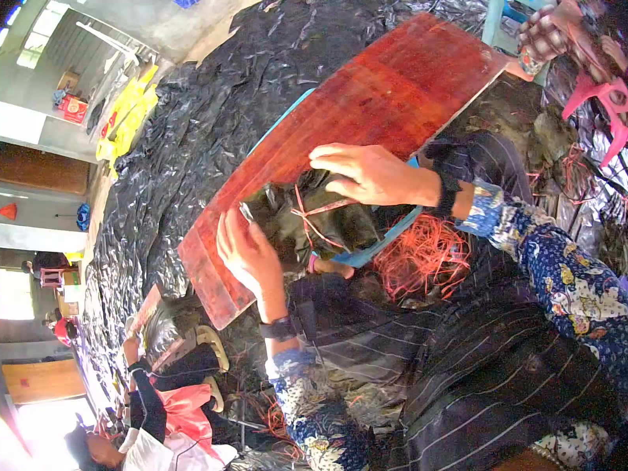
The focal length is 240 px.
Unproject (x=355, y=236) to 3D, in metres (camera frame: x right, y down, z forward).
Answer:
(0.071, 0.001, 0.412)

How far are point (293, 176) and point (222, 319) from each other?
1.158 feet

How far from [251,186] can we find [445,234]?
2.036 ft

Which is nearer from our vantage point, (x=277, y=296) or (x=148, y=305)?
(x=277, y=296)

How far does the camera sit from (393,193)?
0.279m

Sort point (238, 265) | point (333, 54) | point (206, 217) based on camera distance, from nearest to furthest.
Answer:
1. point (238, 265)
2. point (206, 217)
3. point (333, 54)

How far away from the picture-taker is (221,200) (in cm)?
51.4

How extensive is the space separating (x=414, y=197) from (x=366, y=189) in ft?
0.205

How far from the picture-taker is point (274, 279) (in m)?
0.364

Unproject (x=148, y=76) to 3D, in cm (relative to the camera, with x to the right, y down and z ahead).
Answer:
(-141.6, -136.4, 136.0)

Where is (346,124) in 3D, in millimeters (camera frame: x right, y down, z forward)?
(60, -204, 411)

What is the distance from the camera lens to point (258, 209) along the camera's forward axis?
45.2cm

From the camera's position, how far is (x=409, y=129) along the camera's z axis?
1.202 feet

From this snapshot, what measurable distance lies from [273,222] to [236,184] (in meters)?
0.141

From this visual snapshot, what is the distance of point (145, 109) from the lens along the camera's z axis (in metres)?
1.414

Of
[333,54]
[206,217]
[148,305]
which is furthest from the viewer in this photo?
[333,54]

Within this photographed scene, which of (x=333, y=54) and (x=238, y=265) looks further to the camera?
(x=333, y=54)

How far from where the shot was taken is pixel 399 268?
2.541 ft

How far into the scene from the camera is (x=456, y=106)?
1.122 feet

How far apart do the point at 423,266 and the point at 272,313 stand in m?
0.569

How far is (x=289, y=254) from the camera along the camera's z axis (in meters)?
0.427

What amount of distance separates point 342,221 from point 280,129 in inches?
9.59

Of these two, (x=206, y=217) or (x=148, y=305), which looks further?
(x=148, y=305)
